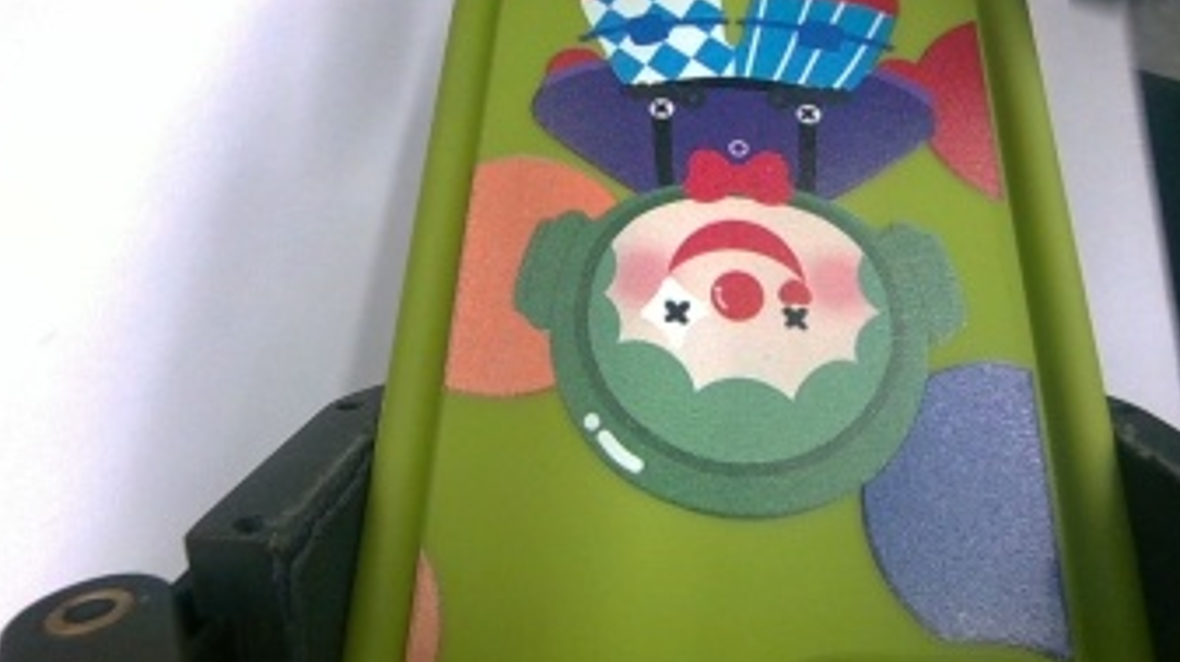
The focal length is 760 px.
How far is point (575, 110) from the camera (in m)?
0.087
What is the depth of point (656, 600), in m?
0.067
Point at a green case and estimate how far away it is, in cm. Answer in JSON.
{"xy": [751, 555], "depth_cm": 6.9}
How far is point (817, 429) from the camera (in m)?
0.073
